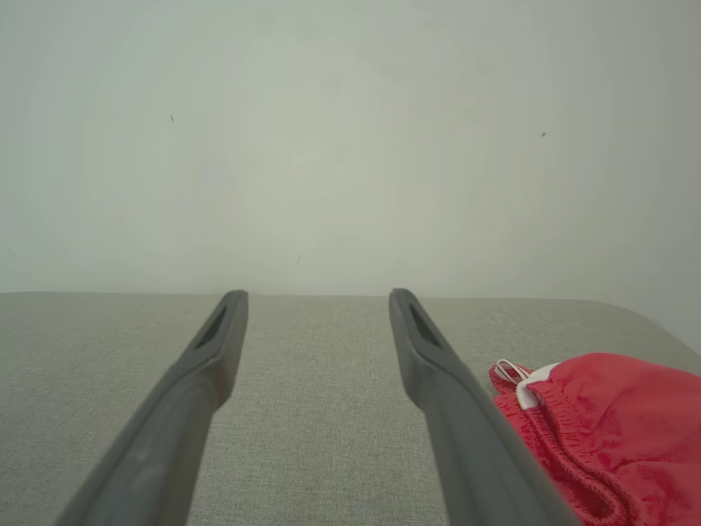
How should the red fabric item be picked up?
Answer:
Pinch a raised fold of the fabric gently between the fingers and lift it slowly.
What's the camera's distance to the spot at (589, 408)? Reply in plain English.
Answer:
Somewhere near 8.5 in.
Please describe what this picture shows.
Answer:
Two grey gripper fingers extend over a plain grey surface in front of a pale wall, with a bunched red fabric item bearing a white patch at the lower right.
How long would a straight line from the spot at (62, 239) to the spot at (225, 495) be? Reply in plain English.
Answer:
Estimated: 25.1 in.
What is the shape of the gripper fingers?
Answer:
Long and tapered, with rounded tips
How far is the garment near (637, 431) located from the spot at (328, 321)? Reply in plain English.
Answer:
I get 11.5 in.
